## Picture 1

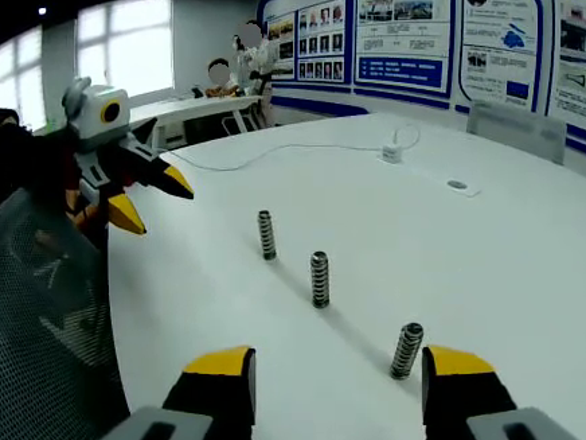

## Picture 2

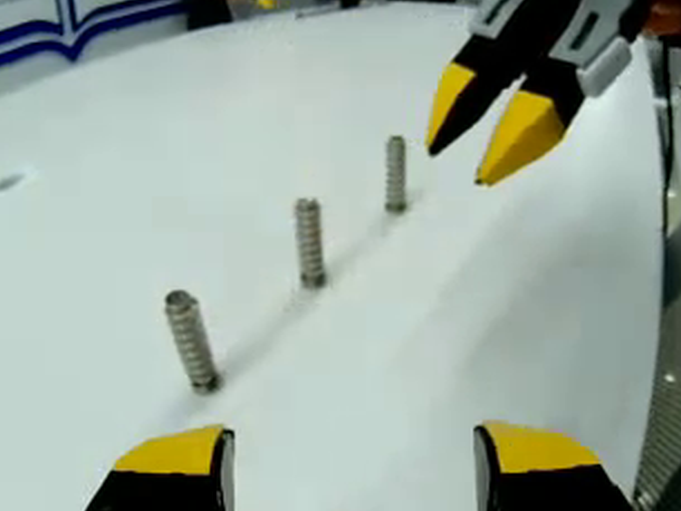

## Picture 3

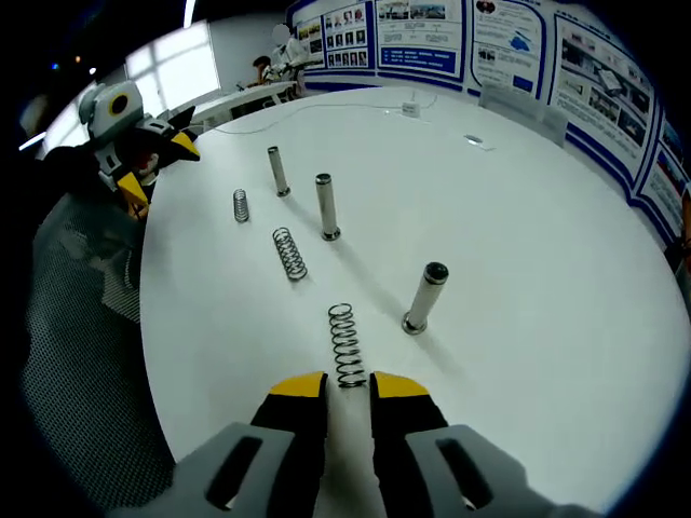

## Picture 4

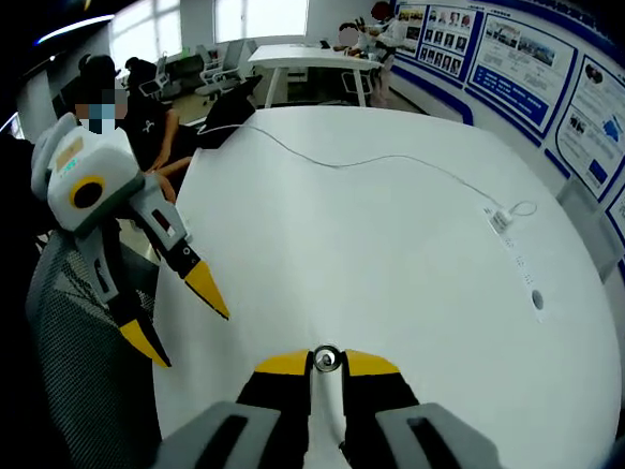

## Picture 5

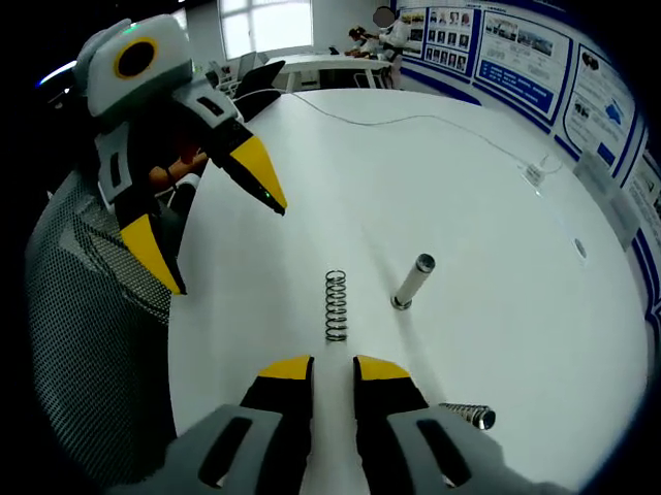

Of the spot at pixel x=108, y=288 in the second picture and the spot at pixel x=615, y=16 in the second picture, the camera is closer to the spot at pixel x=615, y=16 in the second picture.
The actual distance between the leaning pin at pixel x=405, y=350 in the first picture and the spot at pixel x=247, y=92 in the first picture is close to 8 ft.
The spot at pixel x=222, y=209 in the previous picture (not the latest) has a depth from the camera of 1 ft.
